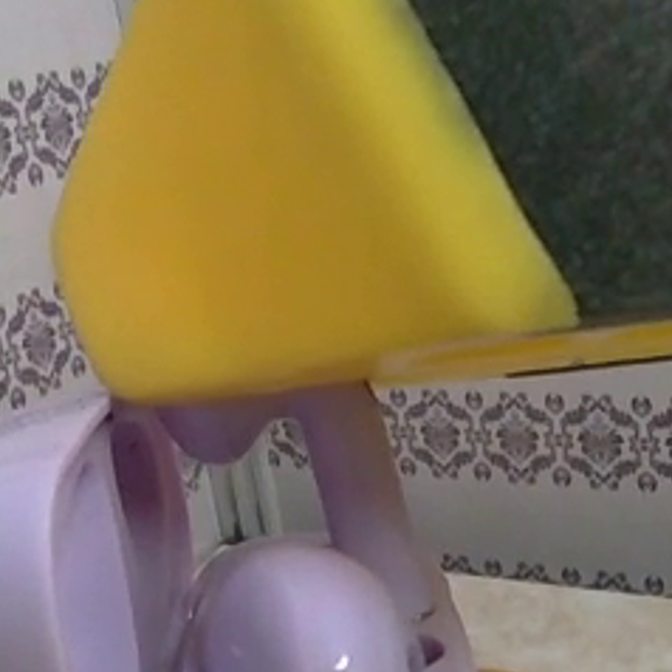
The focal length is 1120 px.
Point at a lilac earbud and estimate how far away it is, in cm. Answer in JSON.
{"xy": [300, 642], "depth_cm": 6.6}
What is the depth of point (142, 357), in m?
0.07
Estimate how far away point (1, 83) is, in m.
0.71
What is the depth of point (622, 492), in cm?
76.4
